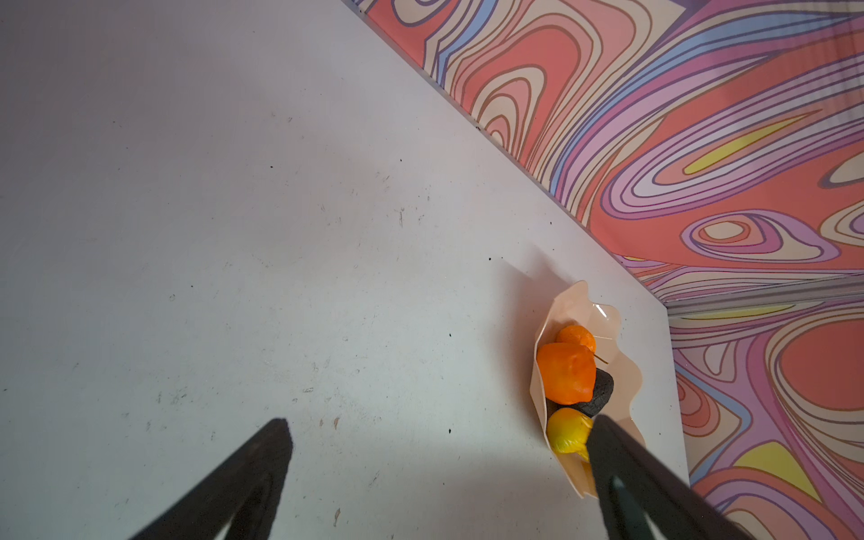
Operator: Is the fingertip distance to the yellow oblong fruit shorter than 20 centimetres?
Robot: no
